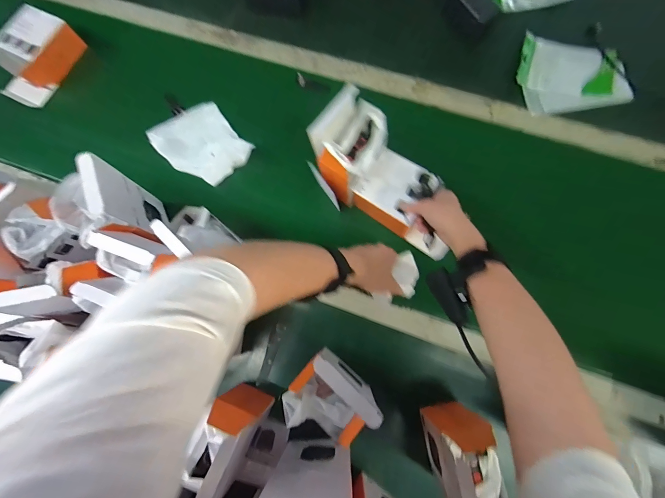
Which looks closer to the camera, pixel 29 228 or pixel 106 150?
pixel 29 228

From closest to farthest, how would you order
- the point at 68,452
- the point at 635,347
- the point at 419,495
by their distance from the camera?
the point at 68,452 < the point at 419,495 < the point at 635,347

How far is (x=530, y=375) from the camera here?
257 mm

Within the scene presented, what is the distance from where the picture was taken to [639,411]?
47.7cm

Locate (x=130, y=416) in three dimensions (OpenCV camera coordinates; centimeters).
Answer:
(-8.2, 6.8, 12.5)

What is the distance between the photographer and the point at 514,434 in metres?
0.249

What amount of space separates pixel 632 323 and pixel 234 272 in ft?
2.420

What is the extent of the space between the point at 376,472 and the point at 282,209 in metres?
0.469

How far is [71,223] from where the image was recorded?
17.89 inches

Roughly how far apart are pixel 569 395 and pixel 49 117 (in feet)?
3.477

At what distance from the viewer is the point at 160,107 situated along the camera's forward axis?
31.31 inches

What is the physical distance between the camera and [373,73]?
0.641 meters

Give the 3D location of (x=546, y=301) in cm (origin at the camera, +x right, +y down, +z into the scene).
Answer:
(55.4, 13.5, 79.8)

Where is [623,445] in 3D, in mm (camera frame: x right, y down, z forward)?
(330, 223, 350)

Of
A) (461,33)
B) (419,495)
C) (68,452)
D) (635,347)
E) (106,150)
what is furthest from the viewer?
(106,150)

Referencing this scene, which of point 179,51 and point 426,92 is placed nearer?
point 426,92

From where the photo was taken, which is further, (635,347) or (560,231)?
(560,231)

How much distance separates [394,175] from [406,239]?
0.115 meters

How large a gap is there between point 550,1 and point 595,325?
2.258 feet

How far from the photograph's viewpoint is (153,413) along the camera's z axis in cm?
13.4

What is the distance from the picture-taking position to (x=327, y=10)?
66.6cm

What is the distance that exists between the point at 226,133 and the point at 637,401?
81.7cm

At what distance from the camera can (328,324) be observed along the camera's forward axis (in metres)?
0.536
